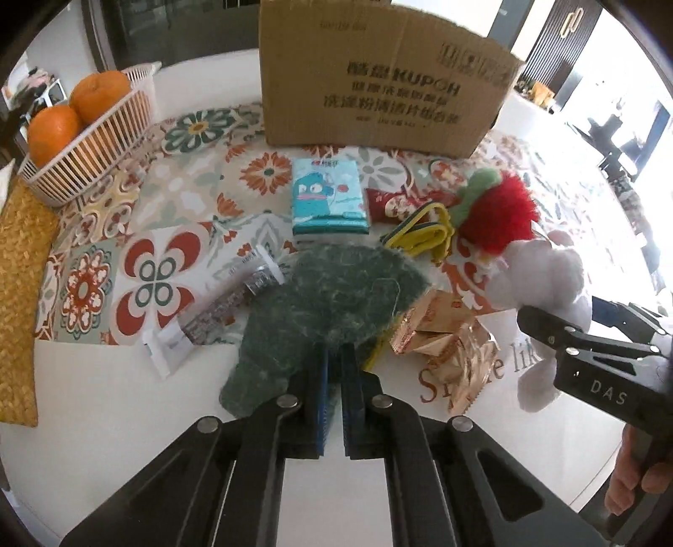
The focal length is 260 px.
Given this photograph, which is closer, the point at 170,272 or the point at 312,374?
the point at 312,374

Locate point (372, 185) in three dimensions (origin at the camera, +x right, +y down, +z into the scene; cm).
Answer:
(3.5, -9.1, 22.1)

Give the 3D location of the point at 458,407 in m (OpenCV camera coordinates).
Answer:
(0.085, 0.083, 0.147)

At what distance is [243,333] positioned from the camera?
0.150 m

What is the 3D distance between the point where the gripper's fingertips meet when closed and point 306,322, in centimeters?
2.3

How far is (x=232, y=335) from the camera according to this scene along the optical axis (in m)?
0.162

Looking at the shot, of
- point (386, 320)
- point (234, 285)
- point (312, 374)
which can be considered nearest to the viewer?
point (312, 374)

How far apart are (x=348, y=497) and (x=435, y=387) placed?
98 millimetres

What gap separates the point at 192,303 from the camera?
0.544 feet

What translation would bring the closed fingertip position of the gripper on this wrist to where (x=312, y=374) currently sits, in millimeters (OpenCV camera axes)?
(-8, -1, -35)

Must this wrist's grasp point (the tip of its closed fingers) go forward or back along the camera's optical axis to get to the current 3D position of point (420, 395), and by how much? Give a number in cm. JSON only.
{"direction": "forward", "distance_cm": 3.0}

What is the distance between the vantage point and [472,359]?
14.1 cm

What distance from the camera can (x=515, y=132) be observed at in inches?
13.23

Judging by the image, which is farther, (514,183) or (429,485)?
(514,183)

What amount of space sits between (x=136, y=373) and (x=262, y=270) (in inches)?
4.93

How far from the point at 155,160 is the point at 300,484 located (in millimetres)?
334

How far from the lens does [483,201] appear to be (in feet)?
0.567

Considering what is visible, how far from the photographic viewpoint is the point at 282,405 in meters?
0.076

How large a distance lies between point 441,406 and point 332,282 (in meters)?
0.117

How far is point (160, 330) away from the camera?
0.154 m

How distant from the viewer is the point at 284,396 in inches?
3.18

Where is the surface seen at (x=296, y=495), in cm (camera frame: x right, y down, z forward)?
(-2.4, 13.7, 12.7)

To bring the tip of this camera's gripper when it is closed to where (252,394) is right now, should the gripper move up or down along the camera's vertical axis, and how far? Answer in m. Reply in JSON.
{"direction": "down", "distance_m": 0.027}

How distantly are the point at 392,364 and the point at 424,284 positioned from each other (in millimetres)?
62

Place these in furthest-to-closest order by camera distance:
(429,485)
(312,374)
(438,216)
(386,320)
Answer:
1. (438,216)
2. (386,320)
3. (312,374)
4. (429,485)

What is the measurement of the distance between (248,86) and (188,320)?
0.347m

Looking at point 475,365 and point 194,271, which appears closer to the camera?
point 475,365
